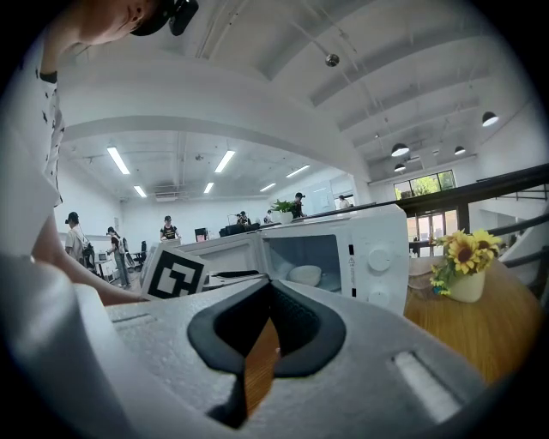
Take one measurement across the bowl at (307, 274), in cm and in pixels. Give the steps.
Physical span ~ 9.6 cm
Edges: (290, 271), (320, 277)
Apparent span = sqrt((320 - 290)**2 + (277 - 271)**2) = 31 px
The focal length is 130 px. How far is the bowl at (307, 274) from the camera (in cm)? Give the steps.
Distance = focal length * physical span / apparent span = 130 * 9.6 / 31 = 40.3 cm
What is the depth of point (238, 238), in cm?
43.6
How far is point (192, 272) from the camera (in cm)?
13.3
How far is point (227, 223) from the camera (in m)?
5.714
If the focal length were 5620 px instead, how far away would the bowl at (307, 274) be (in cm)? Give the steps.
Distance = focal length * physical span / apparent span = 5620 * 9.6 / 31 = 1740.4 cm
